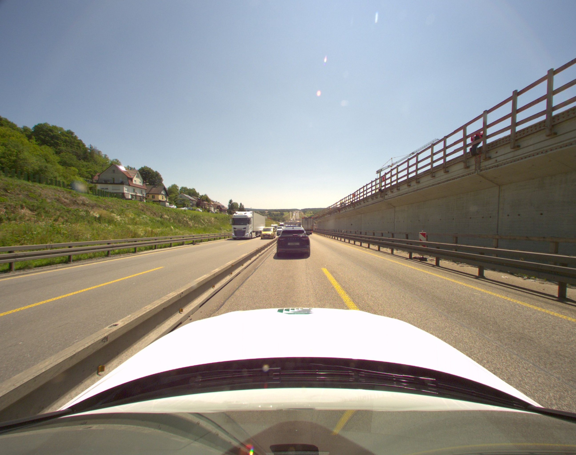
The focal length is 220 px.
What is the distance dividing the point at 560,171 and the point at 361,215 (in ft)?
73.7

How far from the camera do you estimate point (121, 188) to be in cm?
6563

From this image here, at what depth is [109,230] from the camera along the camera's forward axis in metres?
16.2

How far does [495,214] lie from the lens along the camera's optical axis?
32.6 ft

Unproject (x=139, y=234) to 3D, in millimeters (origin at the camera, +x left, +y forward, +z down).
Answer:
(13088, 18510, 671)

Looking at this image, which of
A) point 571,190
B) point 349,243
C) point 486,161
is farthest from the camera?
point 349,243

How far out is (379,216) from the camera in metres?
23.6

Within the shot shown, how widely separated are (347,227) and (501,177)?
28.9 metres

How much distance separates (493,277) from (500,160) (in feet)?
17.4

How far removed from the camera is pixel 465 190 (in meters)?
11.5

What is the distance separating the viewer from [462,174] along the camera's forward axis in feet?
34.8

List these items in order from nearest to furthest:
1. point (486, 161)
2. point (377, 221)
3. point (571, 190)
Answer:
point (571, 190), point (486, 161), point (377, 221)

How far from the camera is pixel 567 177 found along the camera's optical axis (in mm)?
7372

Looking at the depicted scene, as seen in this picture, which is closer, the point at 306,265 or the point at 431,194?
the point at 306,265

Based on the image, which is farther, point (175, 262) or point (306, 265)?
point (175, 262)

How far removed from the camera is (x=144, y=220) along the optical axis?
1091 inches

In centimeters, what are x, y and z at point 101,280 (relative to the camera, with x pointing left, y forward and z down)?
(571, 645, 160)

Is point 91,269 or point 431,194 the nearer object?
point 91,269

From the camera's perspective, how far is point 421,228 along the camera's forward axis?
51.8 feet

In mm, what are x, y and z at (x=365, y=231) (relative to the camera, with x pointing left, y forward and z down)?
(-8109, 23676, 549)

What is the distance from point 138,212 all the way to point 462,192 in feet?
113

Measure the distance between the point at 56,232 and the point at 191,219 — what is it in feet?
129

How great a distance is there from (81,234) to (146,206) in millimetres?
25183
